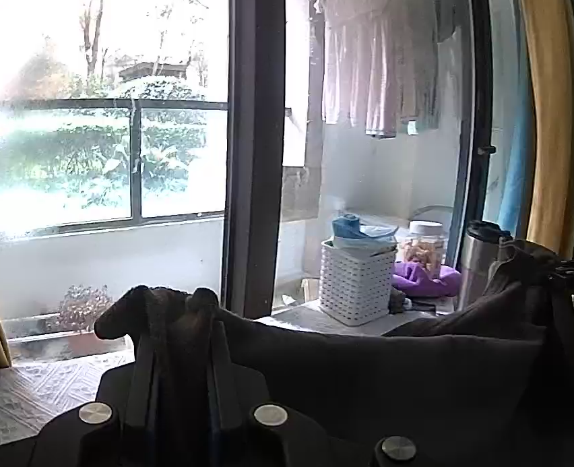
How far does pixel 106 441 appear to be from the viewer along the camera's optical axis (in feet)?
0.216

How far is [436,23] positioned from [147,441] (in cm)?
135.3

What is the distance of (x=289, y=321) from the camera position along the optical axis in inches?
25.60

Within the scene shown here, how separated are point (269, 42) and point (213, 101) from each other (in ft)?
0.431

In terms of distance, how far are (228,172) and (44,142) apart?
296 millimetres

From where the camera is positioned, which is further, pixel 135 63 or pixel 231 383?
pixel 135 63

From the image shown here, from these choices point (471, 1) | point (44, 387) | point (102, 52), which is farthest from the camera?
point (471, 1)

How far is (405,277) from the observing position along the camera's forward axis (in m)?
0.725

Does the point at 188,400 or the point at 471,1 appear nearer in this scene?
the point at 188,400

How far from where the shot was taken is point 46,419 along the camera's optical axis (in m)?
0.343

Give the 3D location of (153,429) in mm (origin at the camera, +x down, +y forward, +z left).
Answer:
(38, 71, 24)

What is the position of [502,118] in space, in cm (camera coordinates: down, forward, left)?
(-38.1, 126.9, -77.0)

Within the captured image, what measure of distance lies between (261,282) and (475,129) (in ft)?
2.766

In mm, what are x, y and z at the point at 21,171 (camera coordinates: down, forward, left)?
(-85, 467, 349)

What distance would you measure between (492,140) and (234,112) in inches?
38.99

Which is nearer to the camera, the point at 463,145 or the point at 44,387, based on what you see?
the point at 44,387

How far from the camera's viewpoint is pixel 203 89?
61.7 centimetres

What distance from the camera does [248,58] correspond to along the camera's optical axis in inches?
23.55

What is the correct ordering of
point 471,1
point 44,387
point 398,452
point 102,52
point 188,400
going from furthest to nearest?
point 471,1
point 102,52
point 44,387
point 188,400
point 398,452

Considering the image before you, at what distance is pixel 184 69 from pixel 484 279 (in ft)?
1.873

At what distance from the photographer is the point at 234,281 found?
698 mm

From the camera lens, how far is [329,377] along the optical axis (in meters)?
0.166

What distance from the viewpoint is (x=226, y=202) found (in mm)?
679
